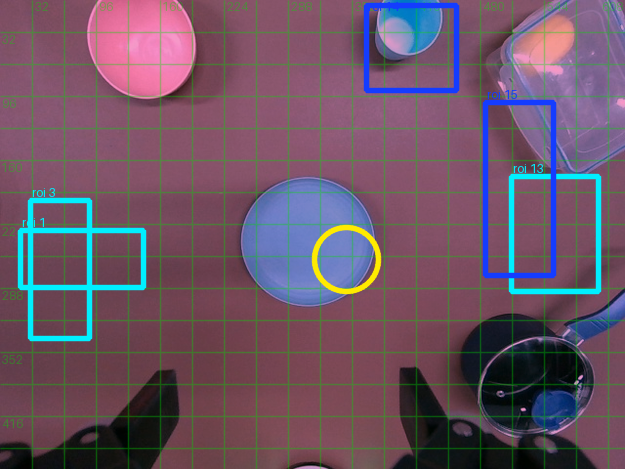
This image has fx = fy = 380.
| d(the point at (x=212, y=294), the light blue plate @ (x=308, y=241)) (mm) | 179 |
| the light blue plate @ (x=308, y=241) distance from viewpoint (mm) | 584 |
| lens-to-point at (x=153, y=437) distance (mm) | 127 |
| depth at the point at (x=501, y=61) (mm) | 487 |
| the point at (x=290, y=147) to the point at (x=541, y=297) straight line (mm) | 468 |
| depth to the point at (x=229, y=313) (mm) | 617 |
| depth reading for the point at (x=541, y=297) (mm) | 608 |
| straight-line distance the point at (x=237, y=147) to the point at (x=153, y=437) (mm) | 479 |
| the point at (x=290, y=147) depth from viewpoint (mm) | 558 |
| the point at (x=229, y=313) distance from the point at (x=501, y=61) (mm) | 536 |
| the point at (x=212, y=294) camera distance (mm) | 610 |
